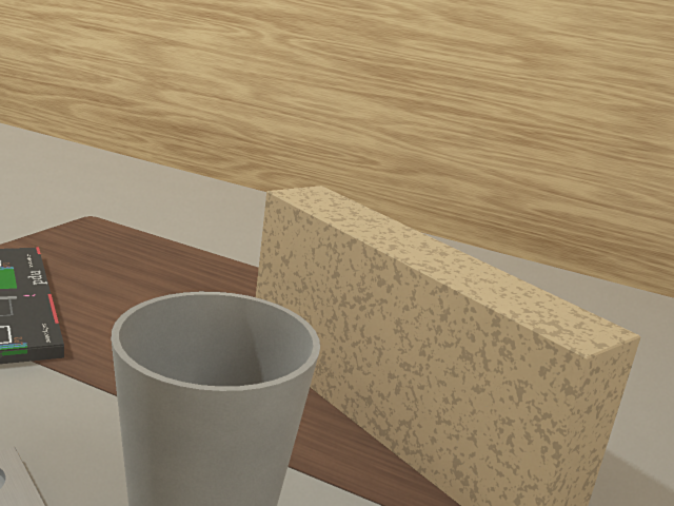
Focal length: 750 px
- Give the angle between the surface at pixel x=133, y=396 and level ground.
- 83 degrees
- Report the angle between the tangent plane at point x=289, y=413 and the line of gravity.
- 7 degrees
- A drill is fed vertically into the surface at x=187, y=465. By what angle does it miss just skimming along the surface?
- 6 degrees
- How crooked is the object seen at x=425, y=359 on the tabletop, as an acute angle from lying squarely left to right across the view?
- 50 degrees
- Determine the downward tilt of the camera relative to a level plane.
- 21 degrees
